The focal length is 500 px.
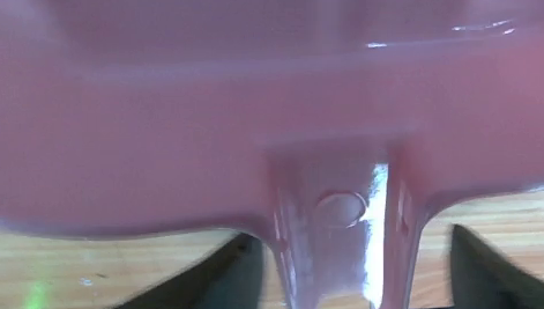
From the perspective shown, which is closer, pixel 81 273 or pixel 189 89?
pixel 189 89

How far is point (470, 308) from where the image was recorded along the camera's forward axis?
105mm

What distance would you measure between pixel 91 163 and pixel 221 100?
0.025m

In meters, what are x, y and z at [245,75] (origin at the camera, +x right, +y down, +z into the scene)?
(-0.005, -0.015, 0.097)

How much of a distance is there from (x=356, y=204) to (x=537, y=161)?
0.036m

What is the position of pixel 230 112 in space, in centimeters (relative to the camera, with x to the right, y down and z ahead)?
(-0.7, -0.8, 9.7)

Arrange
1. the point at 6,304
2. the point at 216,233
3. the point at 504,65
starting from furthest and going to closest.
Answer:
the point at 6,304, the point at 216,233, the point at 504,65

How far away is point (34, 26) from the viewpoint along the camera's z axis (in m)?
0.091

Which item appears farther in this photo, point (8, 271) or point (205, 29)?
point (8, 271)

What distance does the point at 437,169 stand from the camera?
91 mm

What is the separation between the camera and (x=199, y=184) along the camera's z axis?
9.7cm

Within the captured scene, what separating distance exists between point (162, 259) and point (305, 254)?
0.232ft

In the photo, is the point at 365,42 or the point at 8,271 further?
the point at 8,271

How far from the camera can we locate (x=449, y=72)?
9.2 cm

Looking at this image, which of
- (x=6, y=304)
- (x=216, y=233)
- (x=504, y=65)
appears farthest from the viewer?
(x=6, y=304)

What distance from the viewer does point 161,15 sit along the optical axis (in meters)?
0.089

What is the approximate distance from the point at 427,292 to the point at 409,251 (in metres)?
0.099

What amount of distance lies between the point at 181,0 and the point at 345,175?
0.042 m

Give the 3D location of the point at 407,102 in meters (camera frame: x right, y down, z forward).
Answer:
(0.026, -0.010, 0.093)

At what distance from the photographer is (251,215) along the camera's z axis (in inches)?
3.77

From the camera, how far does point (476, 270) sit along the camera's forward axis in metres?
0.102

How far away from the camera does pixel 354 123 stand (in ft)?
0.307

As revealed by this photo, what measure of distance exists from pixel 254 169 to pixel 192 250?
0.238 feet
